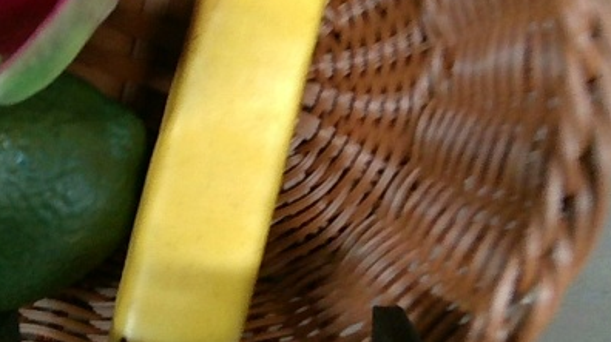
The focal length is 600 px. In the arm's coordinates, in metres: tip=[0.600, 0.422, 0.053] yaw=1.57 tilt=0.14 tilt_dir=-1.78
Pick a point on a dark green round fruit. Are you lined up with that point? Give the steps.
Dark green round fruit: at (3, 194)
Spot straight below the gripper: (197, 321)
Offset right in the image ≈ -0.049 m
Offset up in the image ≈ 0.038 m
Image right, in the arm's axes = (cos(yaw), sin(yaw)) = (cos(1.57), sin(1.57)) = (0.001, 1.000)
Image up, in the arm's axes = (-sin(yaw), cos(yaw)) = (-1.000, 0.001)
Move = offset right × image right + offset up × image up = -0.049 × (0.001, 1.000) + 0.038 × (-1.000, 0.001) = (-0.038, -0.049) m
Goal = tip + move = (0.600, 0.422) + (-0.038, -0.049) = (0.562, 0.373) m
Distance to move = √((-0.038)² + (-0.049)²) = 0.062 m
Lined up (within 0.02 m)? 0.062 ≥ 0.02, so no
